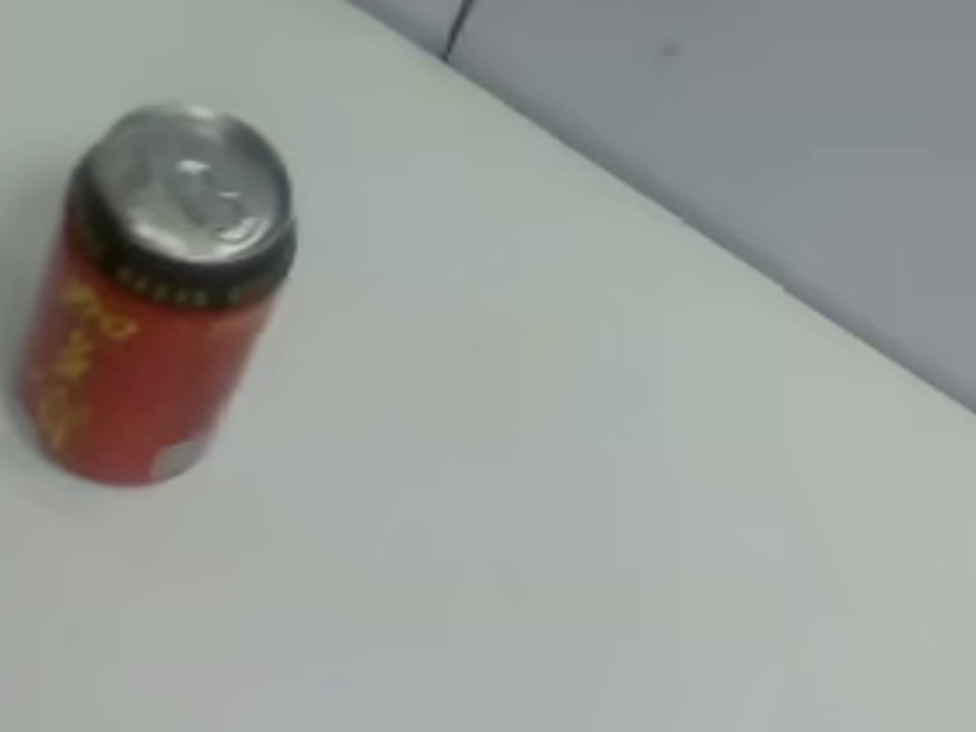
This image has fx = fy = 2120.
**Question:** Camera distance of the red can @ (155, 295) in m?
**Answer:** 0.557 meters

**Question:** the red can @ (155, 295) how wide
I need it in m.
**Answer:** 0.060 meters

